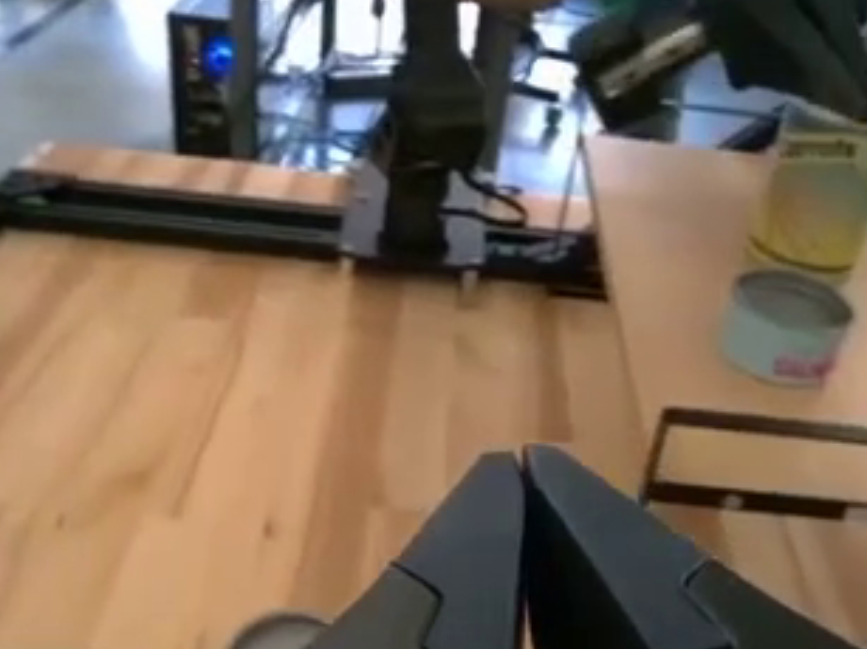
Operator: Tell me how wide the shorter can at x=792, y=314 is.
[1] 0.06m
[2] 0.10m
Robot: [1]
Operator: what depth is the shorter can at x=792, y=314 at
[1] 2.63m
[2] 0.81m
[3] 1.46m
[4] 0.45m
Robot: [4]
